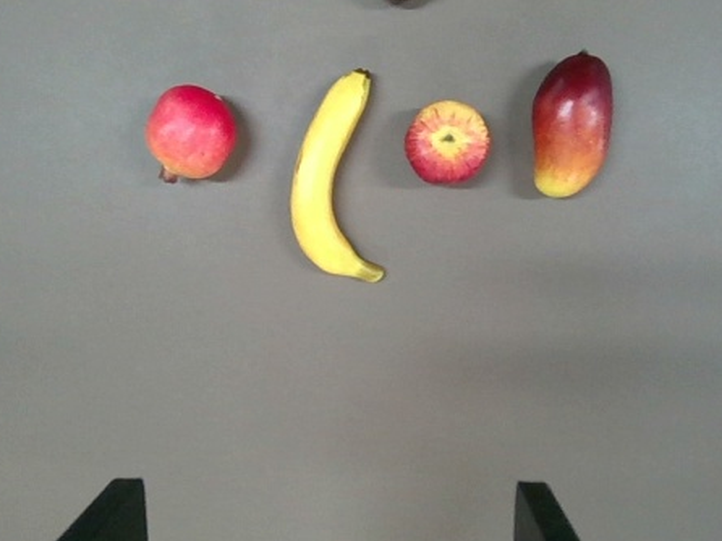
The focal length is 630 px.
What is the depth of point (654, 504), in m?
0.63
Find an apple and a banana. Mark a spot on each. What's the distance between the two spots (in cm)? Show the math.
Apple: pixel (449, 136), depth ≈ 52.1 cm
Banana: pixel (322, 242), depth ≈ 57.1 cm
Difference in the image plane ≈ 13.8 cm
Depth difference = 57.1 − 52.1 = 5.0 cm
Total distance = √(difference in the image plane² + depth difference²) = √(13.8² + 5.0²) = 14.7 cm
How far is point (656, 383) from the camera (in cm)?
60.9
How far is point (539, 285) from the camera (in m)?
0.60
